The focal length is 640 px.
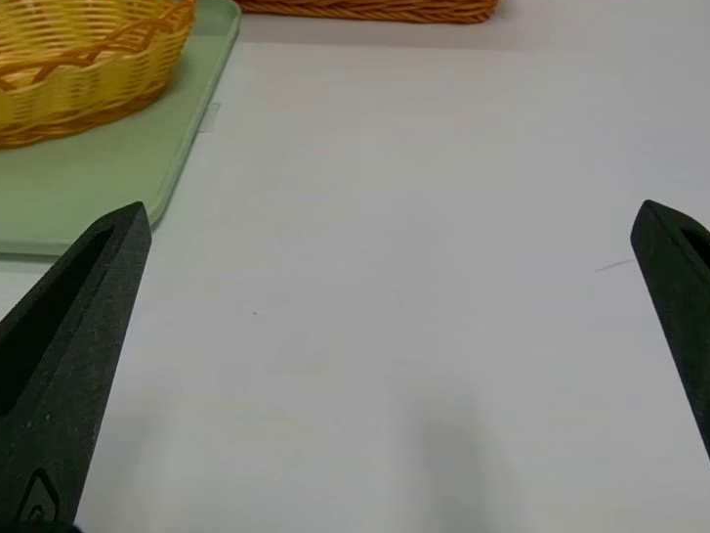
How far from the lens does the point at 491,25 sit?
0.44 metres

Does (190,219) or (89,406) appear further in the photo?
(190,219)

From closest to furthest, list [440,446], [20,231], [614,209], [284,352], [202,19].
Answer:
[440,446] → [284,352] → [20,231] → [614,209] → [202,19]

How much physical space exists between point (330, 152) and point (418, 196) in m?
0.05

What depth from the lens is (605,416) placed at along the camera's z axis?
0.705ft

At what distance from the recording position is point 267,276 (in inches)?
10.08

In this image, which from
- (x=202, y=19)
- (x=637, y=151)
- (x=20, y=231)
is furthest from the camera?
(x=202, y=19)

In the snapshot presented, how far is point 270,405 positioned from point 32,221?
0.473 feet

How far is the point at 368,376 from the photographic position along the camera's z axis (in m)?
0.22

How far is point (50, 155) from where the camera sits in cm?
30.7

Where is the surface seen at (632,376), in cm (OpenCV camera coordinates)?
(9.8, 3.9, 22.8)

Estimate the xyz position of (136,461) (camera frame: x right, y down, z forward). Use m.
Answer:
(-0.068, 0.060, 0.196)

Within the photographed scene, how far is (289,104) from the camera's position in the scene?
35.3cm

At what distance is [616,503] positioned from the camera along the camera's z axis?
0.633 ft

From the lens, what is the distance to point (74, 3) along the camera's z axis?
352mm

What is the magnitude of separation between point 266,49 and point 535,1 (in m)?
0.22

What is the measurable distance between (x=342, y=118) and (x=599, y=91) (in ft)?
0.52

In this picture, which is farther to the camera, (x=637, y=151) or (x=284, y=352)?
(x=637, y=151)

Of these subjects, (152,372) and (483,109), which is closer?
(152,372)

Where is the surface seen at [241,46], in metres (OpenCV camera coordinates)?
(-0.074, -0.142, 0.404)

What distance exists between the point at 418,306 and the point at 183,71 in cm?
22.2

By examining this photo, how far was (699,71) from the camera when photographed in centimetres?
40.1

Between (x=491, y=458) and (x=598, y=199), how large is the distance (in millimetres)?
153
